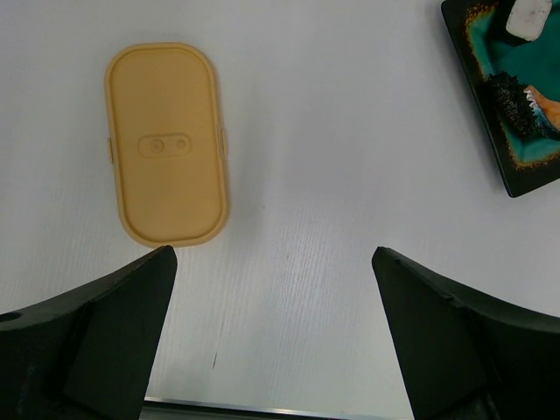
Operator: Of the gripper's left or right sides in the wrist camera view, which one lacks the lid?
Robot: Right.
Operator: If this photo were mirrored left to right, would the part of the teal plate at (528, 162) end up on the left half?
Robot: Yes.
